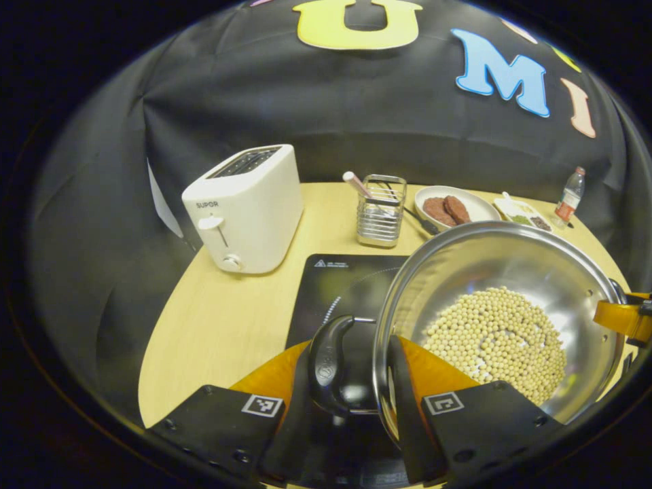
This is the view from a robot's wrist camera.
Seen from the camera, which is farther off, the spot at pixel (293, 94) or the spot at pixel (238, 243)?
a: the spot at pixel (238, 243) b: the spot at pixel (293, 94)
b: the spot at pixel (293, 94)
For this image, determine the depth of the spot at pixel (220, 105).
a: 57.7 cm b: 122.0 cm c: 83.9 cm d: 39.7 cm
d: 39.7 cm
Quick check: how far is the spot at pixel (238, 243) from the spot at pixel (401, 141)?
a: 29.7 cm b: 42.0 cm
b: 42.0 cm
